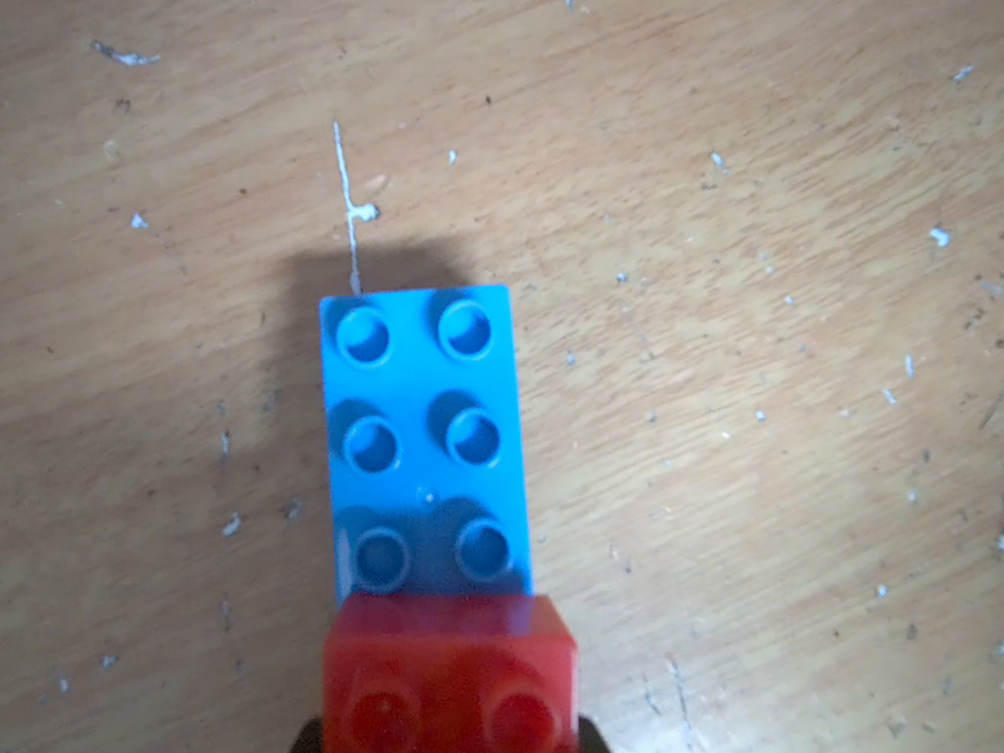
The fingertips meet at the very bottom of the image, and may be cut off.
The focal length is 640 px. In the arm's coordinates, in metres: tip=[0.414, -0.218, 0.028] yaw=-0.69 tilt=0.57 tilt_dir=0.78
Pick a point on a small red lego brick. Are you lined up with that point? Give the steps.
Small red lego brick: pixel (448, 673)
Where the gripper would land: (435, 747)
Error right in the picture ≈ 0.001 m
Error up in the picture ≈ 0.014 m
Picture right, in the arm's axes = (cos(yaw), sin(yaw)) = (cos(-0.69), sin(-0.69)) = (0.771, -0.637)
Picture up, in the arm's axes = (-sin(yaw), cos(yaw)) = (0.637, 0.771)
Move = error right × picture right + error up × picture up = 0.001 × (0.771, -0.637) + 0.014 × (0.637, 0.771) = (0.010, 0.010) m
New position = tip + move = (0.414, -0.218) + (0.010, 0.010) = (0.424, -0.208) m
Length of the move = √(0.010² + 0.010²) = 0.014 m
Lined up (within 0.02 m)? 0.014 < 0.02, so yes
